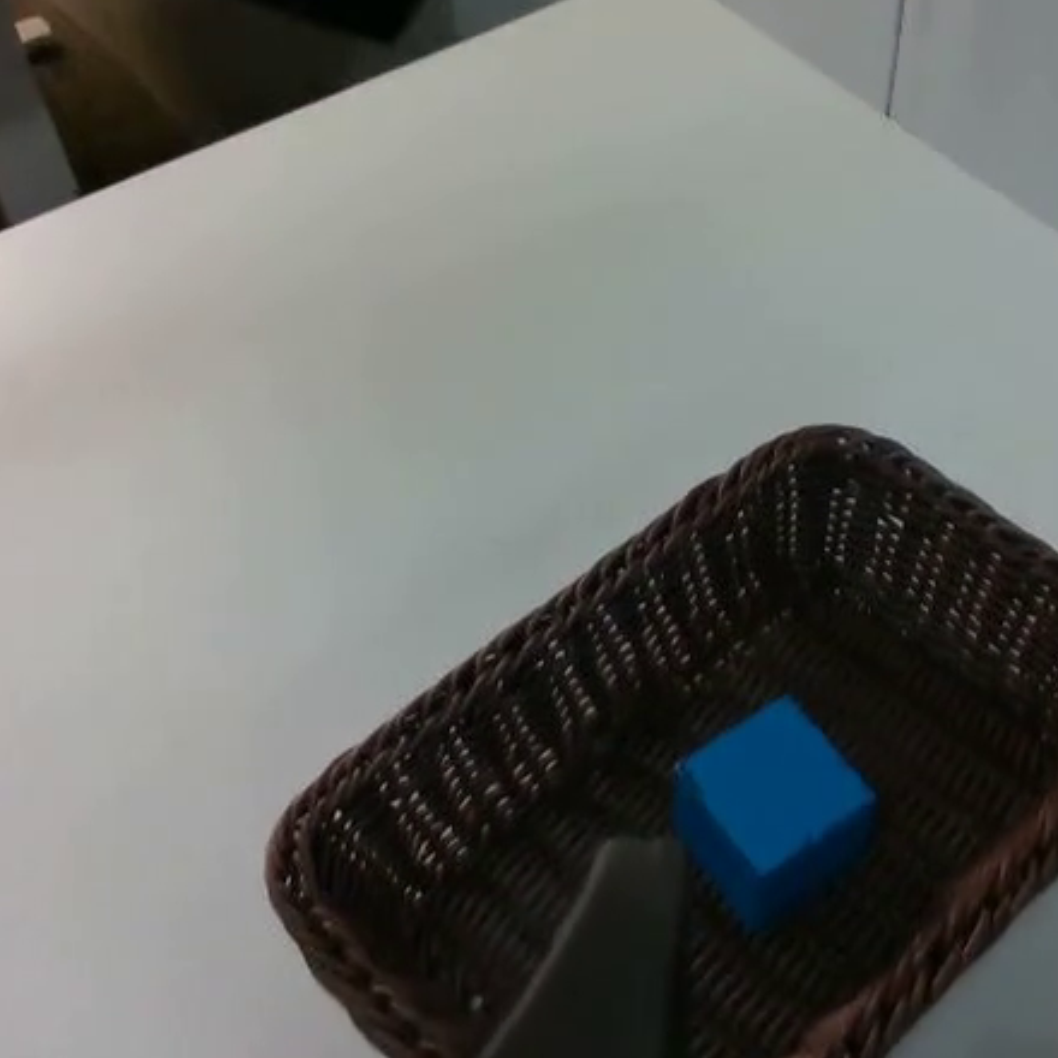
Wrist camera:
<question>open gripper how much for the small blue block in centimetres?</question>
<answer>6.5</answer>
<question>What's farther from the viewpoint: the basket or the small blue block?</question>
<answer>basket</answer>
